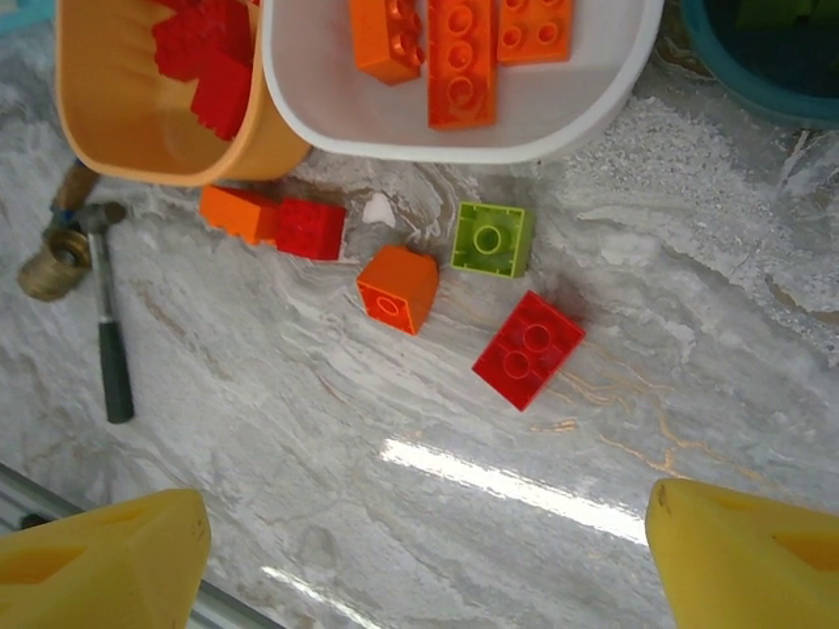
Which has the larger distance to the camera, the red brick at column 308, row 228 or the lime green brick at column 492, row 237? The red brick.
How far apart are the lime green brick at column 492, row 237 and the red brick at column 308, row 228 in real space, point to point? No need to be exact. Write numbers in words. Eleven centimetres.
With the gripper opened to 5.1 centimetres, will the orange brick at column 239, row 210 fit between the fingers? Yep.
